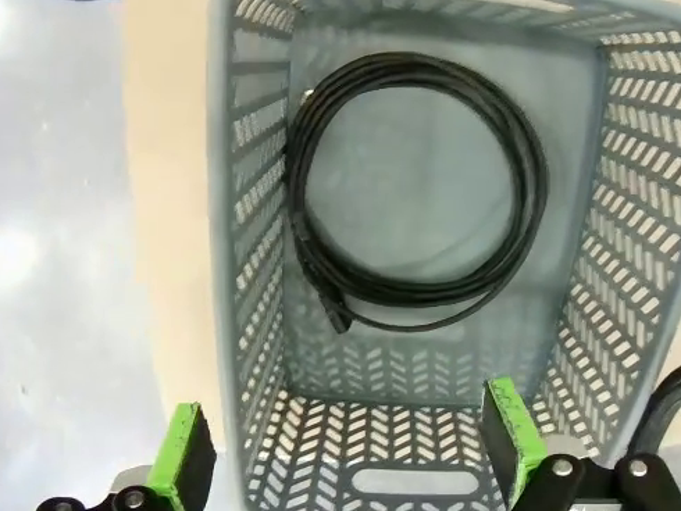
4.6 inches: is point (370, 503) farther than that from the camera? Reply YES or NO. YES
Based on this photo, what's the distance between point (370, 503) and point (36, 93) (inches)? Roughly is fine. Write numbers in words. forty-nine inches
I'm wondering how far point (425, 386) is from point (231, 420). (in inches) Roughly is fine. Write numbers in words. seven inches
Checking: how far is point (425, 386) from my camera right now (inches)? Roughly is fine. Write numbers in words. fifteen inches
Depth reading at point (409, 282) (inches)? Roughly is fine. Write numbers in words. thirteen inches
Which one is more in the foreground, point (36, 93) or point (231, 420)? point (231, 420)
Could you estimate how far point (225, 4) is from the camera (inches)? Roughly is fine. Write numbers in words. six inches
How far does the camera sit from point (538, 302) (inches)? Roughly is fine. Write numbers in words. thirteen inches
